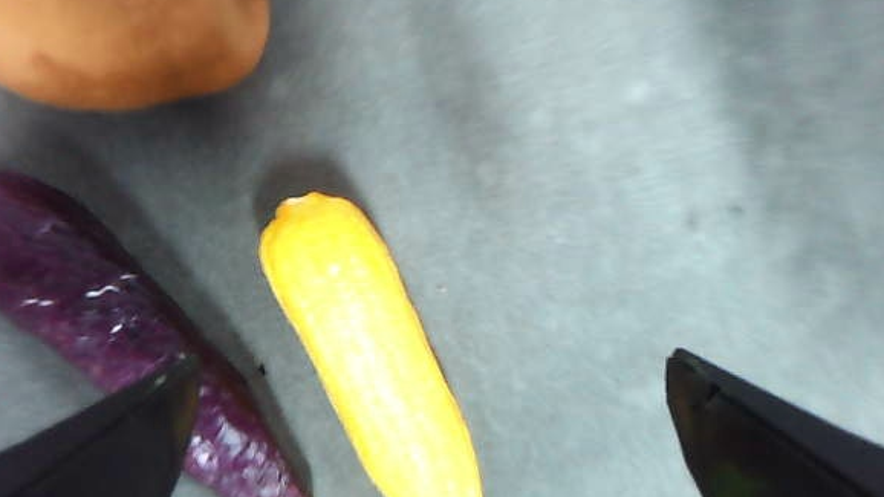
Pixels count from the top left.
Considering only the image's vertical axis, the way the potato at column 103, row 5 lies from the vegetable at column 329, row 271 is up.
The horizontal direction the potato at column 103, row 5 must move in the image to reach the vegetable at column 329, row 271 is right.
